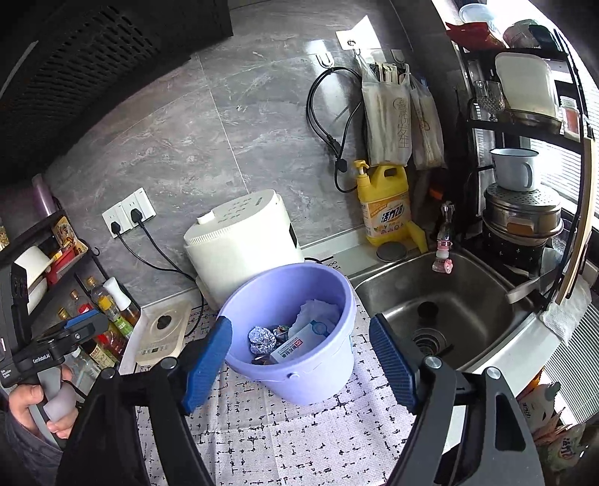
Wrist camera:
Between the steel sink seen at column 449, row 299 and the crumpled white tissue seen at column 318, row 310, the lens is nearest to the crumpled white tissue.
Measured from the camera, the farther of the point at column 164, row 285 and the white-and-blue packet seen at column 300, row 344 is the point at column 164, row 285.
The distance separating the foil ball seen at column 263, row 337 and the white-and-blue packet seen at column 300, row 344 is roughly 71 millimetres.
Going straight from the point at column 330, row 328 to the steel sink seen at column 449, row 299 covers 432 millimetres.
